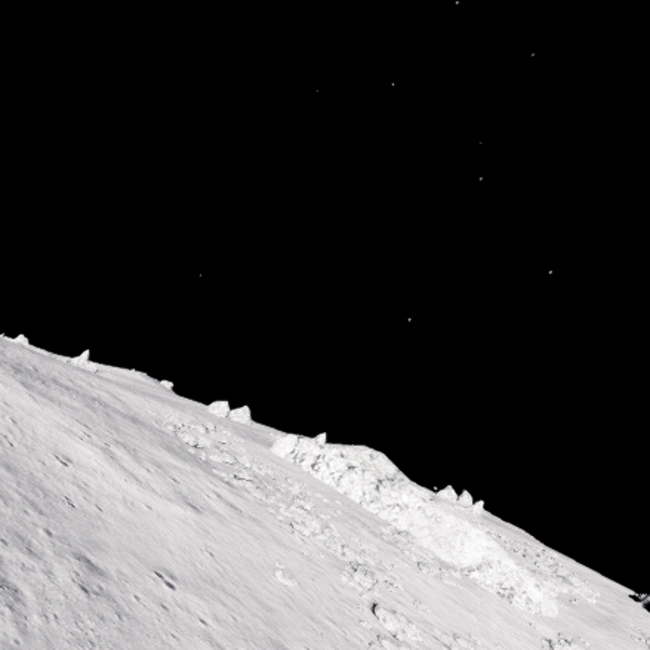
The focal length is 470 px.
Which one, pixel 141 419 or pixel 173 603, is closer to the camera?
pixel 173 603

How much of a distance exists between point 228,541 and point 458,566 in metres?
21.4

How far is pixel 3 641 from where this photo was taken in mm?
7784

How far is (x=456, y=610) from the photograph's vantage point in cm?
2603

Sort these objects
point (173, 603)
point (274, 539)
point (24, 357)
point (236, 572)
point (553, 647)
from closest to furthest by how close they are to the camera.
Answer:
point (173, 603), point (236, 572), point (274, 539), point (553, 647), point (24, 357)

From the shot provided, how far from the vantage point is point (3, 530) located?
10.7 m

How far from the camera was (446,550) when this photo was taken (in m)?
34.1

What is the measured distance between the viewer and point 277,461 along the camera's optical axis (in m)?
38.4

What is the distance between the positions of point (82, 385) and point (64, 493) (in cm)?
1955

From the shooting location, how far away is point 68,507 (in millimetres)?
13861

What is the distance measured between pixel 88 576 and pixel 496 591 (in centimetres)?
2984

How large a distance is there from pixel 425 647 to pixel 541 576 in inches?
1061

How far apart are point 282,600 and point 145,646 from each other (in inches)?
297

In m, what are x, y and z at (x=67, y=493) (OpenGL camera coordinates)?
(-8.34, -5.57, -14.61)

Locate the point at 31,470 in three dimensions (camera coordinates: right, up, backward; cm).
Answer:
(-951, -481, -1464)

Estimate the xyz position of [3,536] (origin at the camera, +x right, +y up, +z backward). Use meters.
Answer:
(-7.59, -5.07, -10.53)

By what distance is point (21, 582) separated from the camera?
9.47 metres

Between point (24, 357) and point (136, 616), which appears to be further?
point (24, 357)

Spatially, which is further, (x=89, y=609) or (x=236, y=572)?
(x=236, y=572)

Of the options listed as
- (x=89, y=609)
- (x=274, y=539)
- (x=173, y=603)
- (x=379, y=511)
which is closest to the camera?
(x=89, y=609)

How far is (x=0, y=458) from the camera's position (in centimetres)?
1413

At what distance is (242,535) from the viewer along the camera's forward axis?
2012 cm

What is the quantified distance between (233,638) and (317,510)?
18.2 meters
